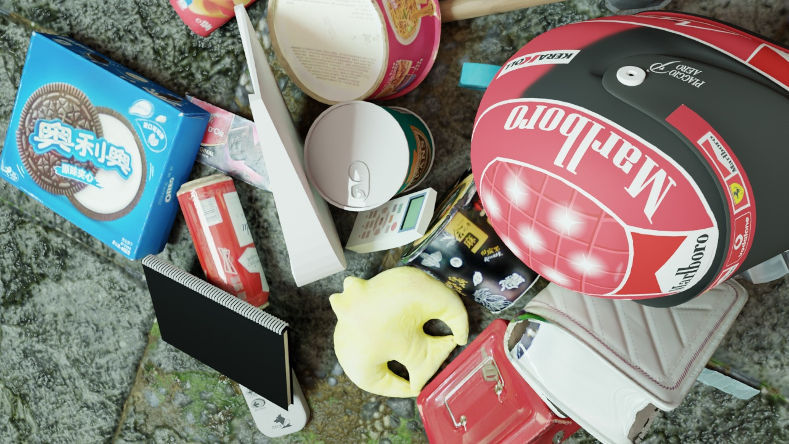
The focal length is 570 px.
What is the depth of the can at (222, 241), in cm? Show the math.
Opposite edges: (215, 174), (261, 308)
Actual size across the line of sight: about 17.2 cm
Size in pixels = sqrt((261 - 215)^2 + (308 - 174)^2) = 142 px
Depth = focal length * actual size / size in pixels = 570 * 17.2 / 142 = 69.0 cm
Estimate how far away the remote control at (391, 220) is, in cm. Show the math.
Opposite edges: (348, 239), (434, 210)
Actual size across the line of sight: about 9.7 cm
Size in pixels = sqrt((434 - 348)^2 + (239 - 210)^2) = 91 px
Depth = focal length * actual size / size in pixels = 570 * 9.7 / 91 = 60.8 cm
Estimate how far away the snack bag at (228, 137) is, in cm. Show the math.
Opposite edges: (186, 94), (270, 191)
Actual size across the line of sight: about 15.6 cm
Size in pixels = sqrt((270 - 186)^2 + (191 - 94)^2) = 128 px
Depth = focal length * actual size / size in pixels = 570 * 15.6 / 128 = 69.5 cm
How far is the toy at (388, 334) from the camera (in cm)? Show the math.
Opposite edges: (333, 333), (468, 333)
Actual size across the line of sight: about 15.5 cm
Size in pixels = 468 - 333 = 135 px
Depth = focal length * actual size / size in pixels = 570 * 15.5 / 135 = 65.4 cm
